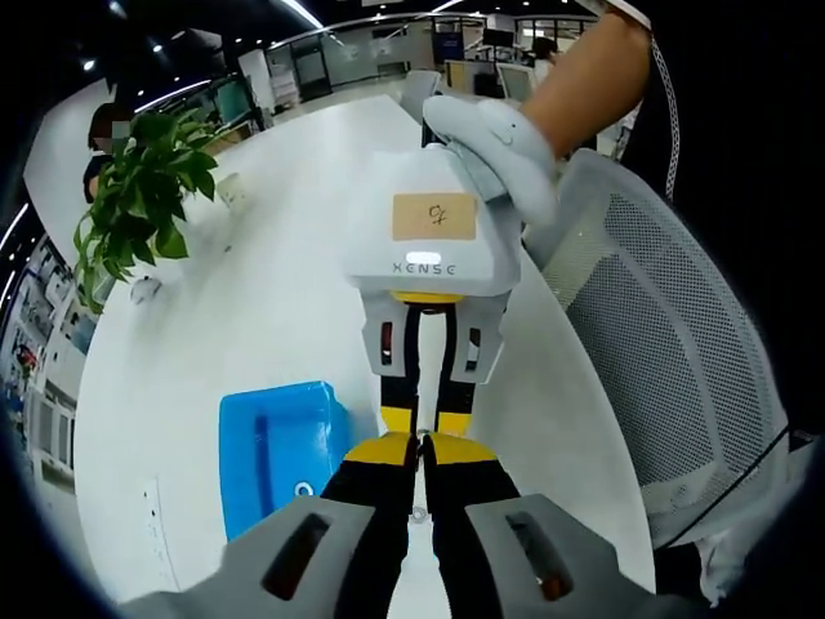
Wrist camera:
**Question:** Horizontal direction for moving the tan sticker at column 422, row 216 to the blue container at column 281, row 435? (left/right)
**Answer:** Left

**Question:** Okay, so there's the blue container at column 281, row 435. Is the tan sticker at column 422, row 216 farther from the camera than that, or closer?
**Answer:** Closer

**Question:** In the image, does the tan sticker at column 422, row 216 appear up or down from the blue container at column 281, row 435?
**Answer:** Up

